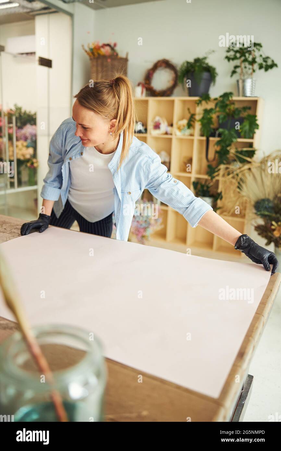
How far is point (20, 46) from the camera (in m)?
3.668
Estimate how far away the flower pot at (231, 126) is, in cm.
365.8
